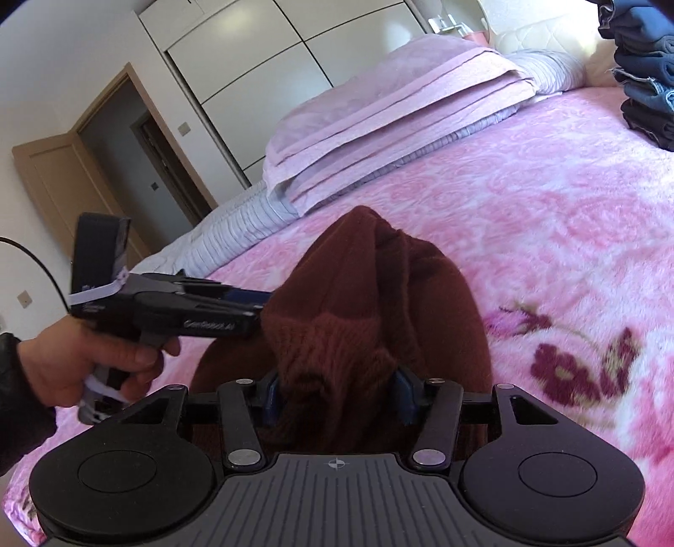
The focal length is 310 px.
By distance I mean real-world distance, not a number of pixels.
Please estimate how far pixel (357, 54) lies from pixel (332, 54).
Approximately 19.5 centimetres.

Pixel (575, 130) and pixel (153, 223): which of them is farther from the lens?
Pixel (153, 223).

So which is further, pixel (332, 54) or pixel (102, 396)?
Pixel (332, 54).

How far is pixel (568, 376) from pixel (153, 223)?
Approximately 359.9 centimetres.

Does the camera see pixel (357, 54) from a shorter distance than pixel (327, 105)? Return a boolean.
False

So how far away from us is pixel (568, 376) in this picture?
Approximately 12.9 centimetres.

